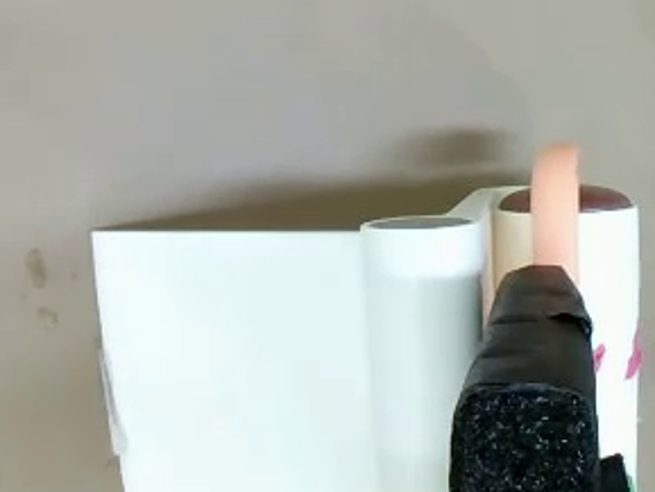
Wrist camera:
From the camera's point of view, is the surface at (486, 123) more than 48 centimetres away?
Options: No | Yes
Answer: No
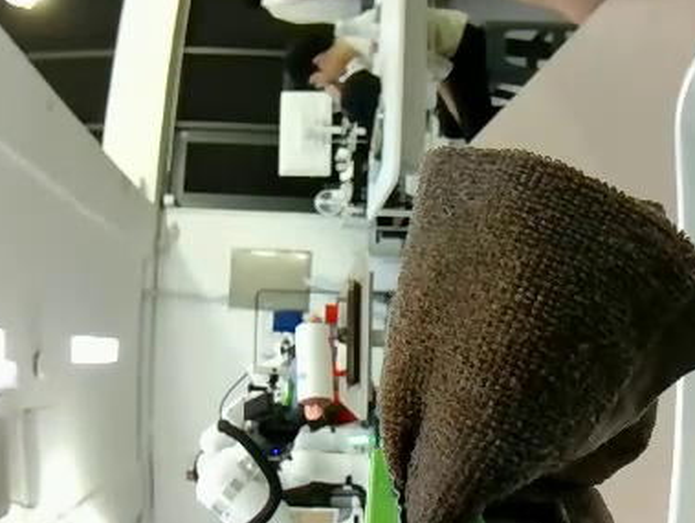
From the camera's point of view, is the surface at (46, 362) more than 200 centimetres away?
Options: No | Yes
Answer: Yes
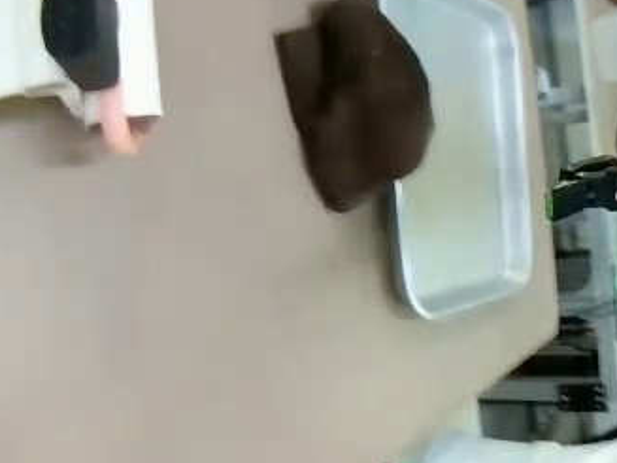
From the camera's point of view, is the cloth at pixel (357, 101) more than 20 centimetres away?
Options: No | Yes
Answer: Yes
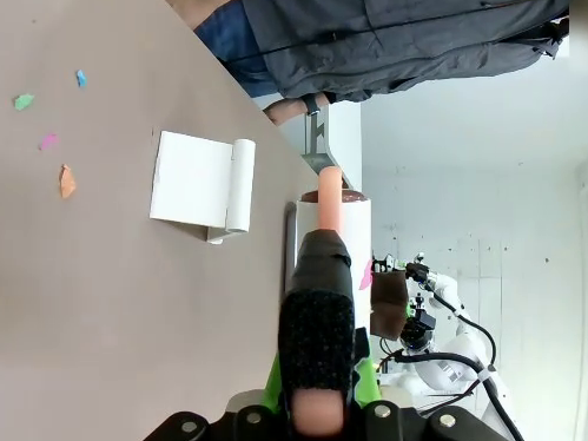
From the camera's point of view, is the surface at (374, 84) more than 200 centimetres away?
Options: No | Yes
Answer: No
